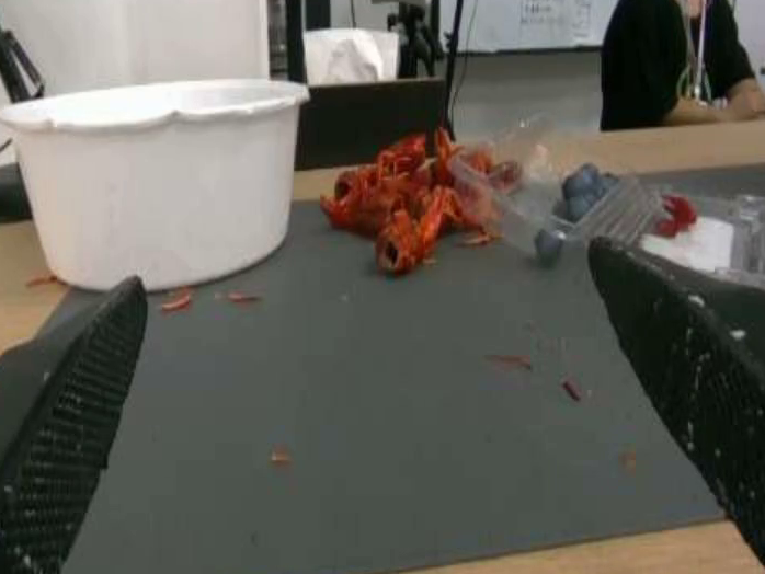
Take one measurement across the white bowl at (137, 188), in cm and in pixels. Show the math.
Actual size ≈ 17.6 cm
Opposite edges: (31, 201), (293, 171)
Size in the image = sqrt((293 - 31)^2 + (201 - 171)^2) = 264 px
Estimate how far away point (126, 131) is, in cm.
30.7
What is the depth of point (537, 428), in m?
0.212
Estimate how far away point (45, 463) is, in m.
0.078
